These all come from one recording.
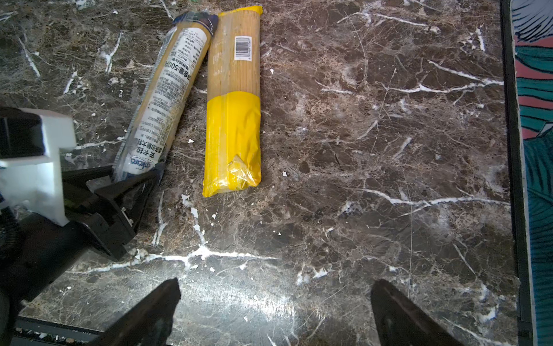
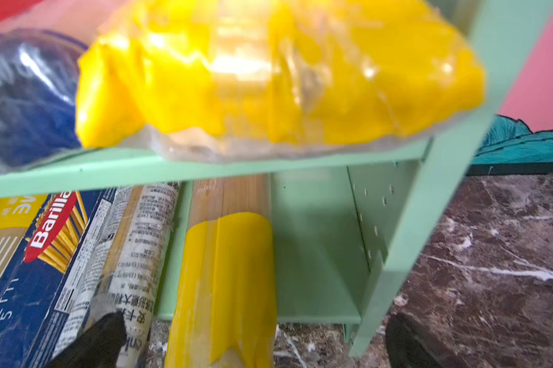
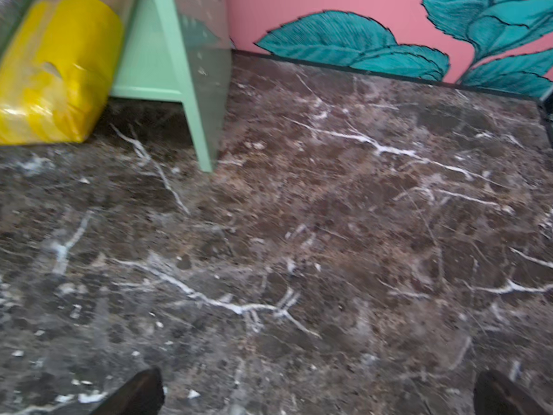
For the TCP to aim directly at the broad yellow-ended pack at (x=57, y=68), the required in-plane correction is 18.8 centimeters to the left and 6.9 centimeters up.
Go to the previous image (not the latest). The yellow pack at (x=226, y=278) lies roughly 8.6 centimeters from the fingertips.
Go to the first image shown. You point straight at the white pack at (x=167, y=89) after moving 14.0 centimeters to the left and 7.0 centimeters up.
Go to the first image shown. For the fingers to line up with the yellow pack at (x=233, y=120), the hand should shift 5.1 centimeters to the left.
